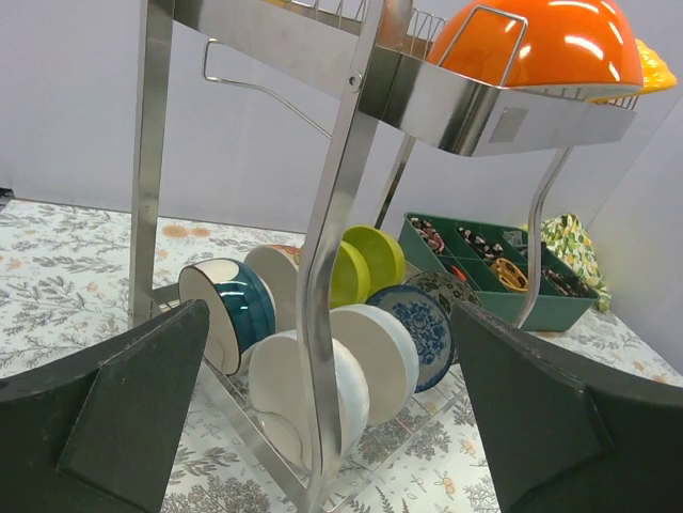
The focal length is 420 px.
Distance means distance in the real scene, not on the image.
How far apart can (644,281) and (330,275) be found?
34.98 inches

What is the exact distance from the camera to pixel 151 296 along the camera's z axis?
423mm

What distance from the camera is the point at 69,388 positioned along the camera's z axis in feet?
0.244

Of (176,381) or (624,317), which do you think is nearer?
(176,381)

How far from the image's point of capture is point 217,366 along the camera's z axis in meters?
0.412

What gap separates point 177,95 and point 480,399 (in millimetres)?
642

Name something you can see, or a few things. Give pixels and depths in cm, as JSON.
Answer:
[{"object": "blue-patterned bowl", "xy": [422, 326], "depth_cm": 45.9}, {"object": "teal bowl", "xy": [243, 308], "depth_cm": 36.8}, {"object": "rack", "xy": [319, 267], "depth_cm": 22.5}]

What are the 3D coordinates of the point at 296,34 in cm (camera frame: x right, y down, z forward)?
(-1.9, -11.4, 21.0)

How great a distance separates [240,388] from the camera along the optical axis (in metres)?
0.447

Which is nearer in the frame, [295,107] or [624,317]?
[295,107]

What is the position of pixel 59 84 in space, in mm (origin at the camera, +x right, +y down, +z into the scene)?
(-385, -246, 581)

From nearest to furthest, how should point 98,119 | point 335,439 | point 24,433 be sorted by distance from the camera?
1. point 24,433
2. point 335,439
3. point 98,119

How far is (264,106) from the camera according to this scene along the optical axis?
665 millimetres

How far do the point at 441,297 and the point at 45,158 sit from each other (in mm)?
620

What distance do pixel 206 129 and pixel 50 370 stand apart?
2.097ft

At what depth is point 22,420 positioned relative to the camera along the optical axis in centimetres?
6.3

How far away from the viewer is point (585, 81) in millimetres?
182

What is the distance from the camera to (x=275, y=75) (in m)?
0.640
